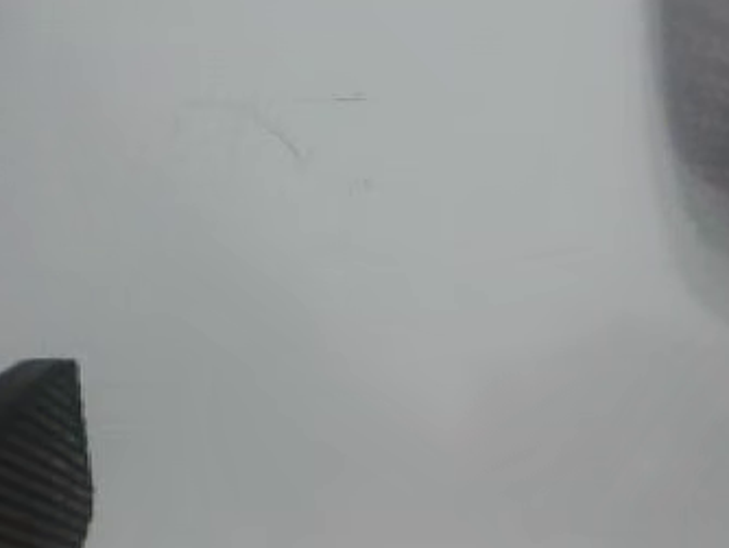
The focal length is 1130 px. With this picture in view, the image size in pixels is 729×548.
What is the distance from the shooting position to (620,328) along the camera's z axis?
39.2 centimetres

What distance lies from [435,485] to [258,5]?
227 mm

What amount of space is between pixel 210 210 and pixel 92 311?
0.183ft

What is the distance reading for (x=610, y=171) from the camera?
0.430 meters

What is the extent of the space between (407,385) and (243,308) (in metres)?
0.063

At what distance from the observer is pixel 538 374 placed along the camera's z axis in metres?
0.382

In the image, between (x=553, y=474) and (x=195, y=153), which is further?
(x=195, y=153)

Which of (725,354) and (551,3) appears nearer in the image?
(725,354)

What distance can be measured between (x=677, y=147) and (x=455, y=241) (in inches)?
3.99

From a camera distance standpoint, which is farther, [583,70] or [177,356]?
[583,70]

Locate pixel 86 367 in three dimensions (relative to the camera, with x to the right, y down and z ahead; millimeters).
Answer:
(-90, 30, 384)

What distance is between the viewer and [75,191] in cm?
42.5

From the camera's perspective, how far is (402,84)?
0.456m

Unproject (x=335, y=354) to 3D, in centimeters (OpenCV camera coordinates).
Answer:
(-1.0, 2.7, 38.7)

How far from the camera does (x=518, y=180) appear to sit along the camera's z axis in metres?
0.429

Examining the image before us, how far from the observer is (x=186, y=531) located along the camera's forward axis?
0.354 metres

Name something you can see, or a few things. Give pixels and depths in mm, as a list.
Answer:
- table (304,110): 448 mm

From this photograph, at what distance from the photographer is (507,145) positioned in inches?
17.26
